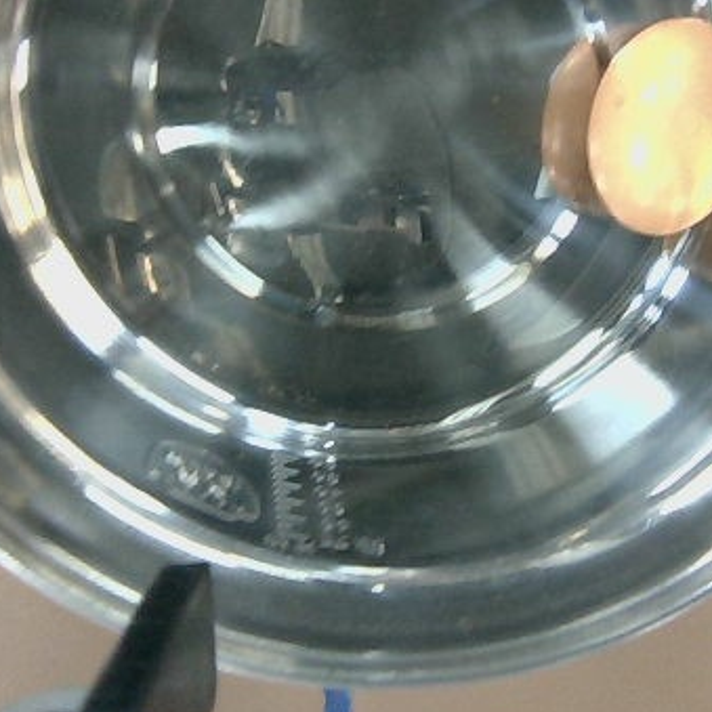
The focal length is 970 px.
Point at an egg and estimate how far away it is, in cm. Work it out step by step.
Pixel: (671, 112)
Endpoints: (636, 229), (705, 22)
Size in pixels = sqrt((705 - 636)^2 + (229 - 22)^2) = 218 px
Real size ≈ 5.6 cm
Depth = focal length * real size / size in pixels = 970 * 5.6 / 218 = 24.9 cm
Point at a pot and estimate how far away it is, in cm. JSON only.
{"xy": [158, 38], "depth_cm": 26.8}
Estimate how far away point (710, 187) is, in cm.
24.1
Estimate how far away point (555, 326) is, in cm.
28.9
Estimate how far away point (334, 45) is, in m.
0.275
